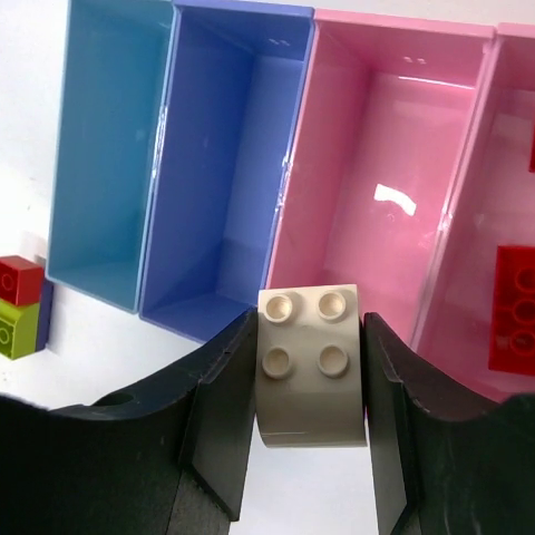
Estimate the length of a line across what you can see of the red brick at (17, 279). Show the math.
Actual size: about 4.0 cm
Endpoints: (16, 306), (19, 257)
Size in the image = sqrt((19 - 16)^2 + (306 - 257)^2) = 49 px
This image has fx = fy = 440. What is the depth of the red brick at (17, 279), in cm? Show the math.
Depth = focal length * actual size / size in the image = 440 * 4.0 / 49 = 35.9 cm
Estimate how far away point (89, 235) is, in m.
0.285
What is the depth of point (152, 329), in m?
0.336
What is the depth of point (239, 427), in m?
0.106
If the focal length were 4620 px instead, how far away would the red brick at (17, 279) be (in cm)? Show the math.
Depth = focal length * actual size / size in the image = 4620 * 4.0 / 49 = 377.1 cm
